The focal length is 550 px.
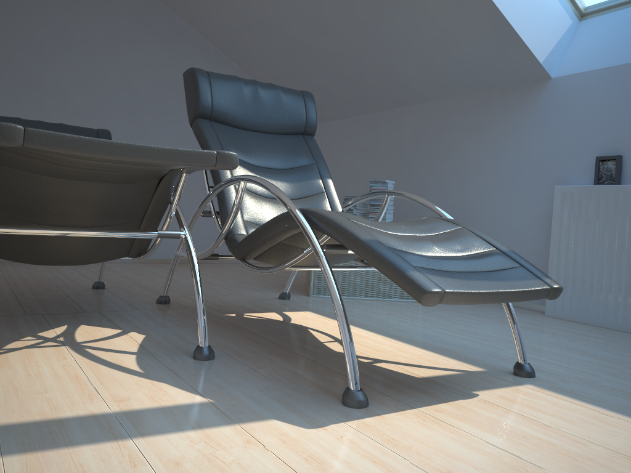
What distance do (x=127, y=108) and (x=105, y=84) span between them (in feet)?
0.87

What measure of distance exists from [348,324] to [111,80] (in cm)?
404

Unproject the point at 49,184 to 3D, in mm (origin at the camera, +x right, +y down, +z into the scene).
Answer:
(-904, -177, 1858)

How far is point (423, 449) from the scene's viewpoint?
4.13ft

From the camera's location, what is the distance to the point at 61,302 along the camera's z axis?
2807mm

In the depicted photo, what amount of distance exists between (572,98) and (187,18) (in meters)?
3.41

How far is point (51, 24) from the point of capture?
177 inches

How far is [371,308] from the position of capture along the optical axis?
10.6 feet

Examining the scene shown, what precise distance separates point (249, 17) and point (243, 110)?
2.01m

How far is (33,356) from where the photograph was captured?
5.93 feet

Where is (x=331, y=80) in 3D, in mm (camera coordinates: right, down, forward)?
(144, -1376, 4833)

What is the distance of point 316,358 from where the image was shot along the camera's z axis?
201cm

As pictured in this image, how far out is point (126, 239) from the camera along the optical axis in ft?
7.53

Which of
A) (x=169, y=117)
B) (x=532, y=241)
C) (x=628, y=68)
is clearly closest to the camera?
(x=628, y=68)

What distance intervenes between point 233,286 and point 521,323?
1903mm

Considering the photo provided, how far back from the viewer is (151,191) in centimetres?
210

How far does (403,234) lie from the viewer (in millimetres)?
1904

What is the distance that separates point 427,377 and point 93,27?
4276 mm

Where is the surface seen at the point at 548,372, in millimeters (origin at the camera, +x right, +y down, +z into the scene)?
(857, 502, 2008)

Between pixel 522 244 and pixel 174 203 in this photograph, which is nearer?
pixel 174 203

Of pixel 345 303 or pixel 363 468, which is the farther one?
pixel 345 303

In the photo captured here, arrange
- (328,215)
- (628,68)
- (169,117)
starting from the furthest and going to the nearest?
(169,117) > (628,68) > (328,215)
